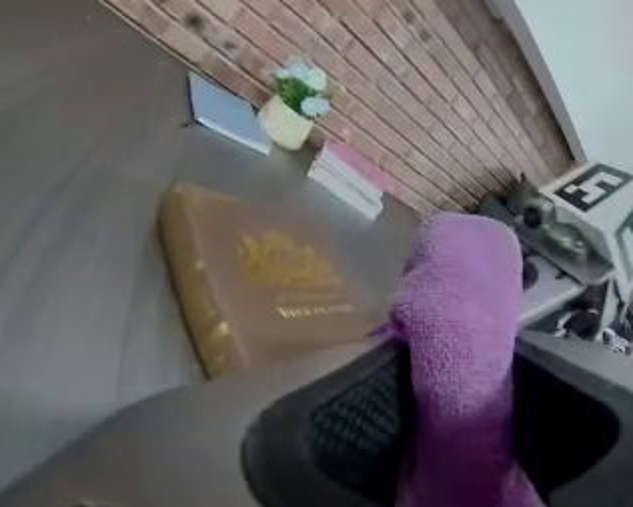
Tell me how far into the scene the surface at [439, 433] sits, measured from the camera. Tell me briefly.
Roughly 3.6 inches.
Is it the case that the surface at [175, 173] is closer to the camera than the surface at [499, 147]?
yes
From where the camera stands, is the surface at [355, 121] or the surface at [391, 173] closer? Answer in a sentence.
The surface at [355, 121] is closer.
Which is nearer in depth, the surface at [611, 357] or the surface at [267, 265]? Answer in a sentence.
The surface at [611, 357] is nearer.
